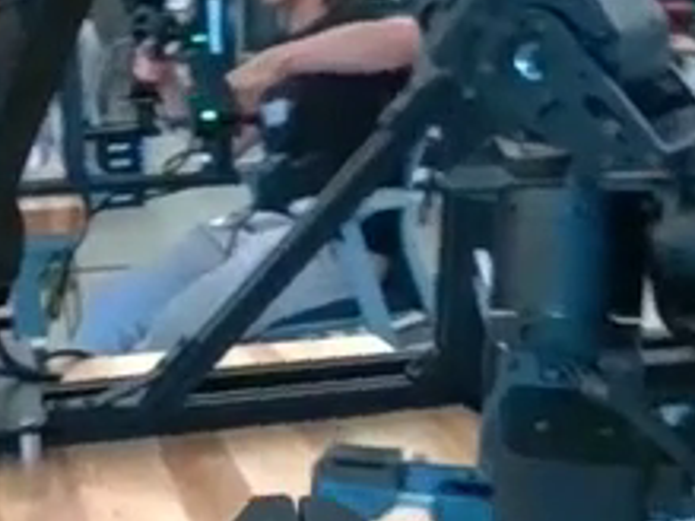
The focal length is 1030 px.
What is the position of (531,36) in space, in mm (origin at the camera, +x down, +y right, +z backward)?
(-77, 63, -382)

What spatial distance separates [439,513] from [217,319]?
31.4cm

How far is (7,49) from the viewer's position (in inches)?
23.06

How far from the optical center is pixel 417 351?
2.544 ft

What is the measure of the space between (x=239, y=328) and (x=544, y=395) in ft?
1.156

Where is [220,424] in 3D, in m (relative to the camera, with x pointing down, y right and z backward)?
(0.112, -0.087, -0.689)

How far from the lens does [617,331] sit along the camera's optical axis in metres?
0.360

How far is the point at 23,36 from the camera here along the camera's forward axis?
58.1 cm

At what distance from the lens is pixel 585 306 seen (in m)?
0.361

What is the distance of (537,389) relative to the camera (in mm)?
360

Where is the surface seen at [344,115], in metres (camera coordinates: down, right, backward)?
(-0.272, -0.013, -2.026)

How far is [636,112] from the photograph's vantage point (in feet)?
1.183

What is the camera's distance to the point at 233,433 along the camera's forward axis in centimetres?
68.1

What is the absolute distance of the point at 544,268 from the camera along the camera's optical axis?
0.365m

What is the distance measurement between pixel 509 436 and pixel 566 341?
3.8 cm
